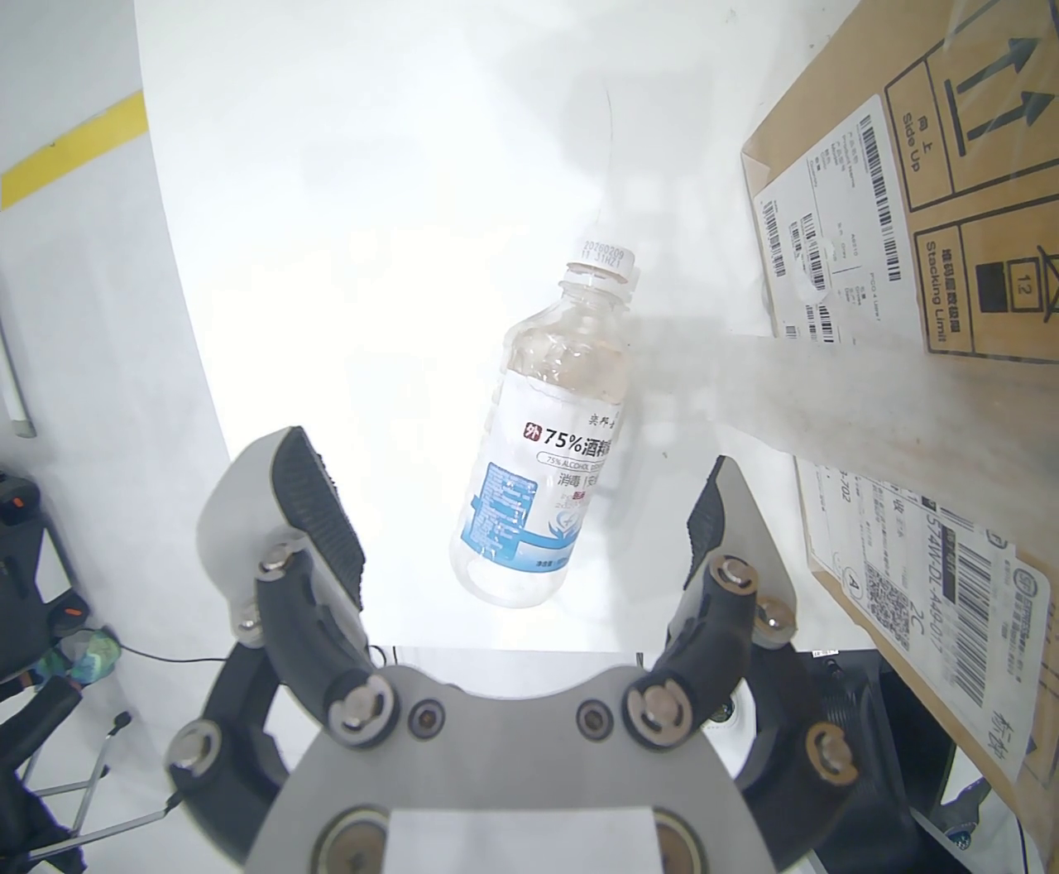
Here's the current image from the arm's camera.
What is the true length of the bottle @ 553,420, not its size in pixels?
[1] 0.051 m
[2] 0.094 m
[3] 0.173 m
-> [3]
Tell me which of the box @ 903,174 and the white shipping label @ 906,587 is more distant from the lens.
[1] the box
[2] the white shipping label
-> [2]
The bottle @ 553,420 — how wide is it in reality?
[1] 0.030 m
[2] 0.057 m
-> [2]
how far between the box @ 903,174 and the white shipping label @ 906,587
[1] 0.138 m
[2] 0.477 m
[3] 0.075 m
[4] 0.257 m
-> [1]
